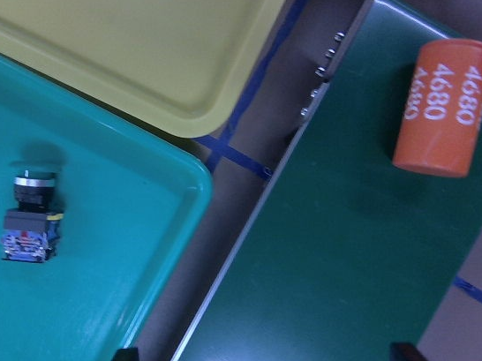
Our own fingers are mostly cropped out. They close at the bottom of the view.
side shift to align with the green tray at <36, 330> ... Left by 17.7 cm
forward gap from the jaw tips along the gripper's axis to the green tray at <36, 330> ... 18.0 cm
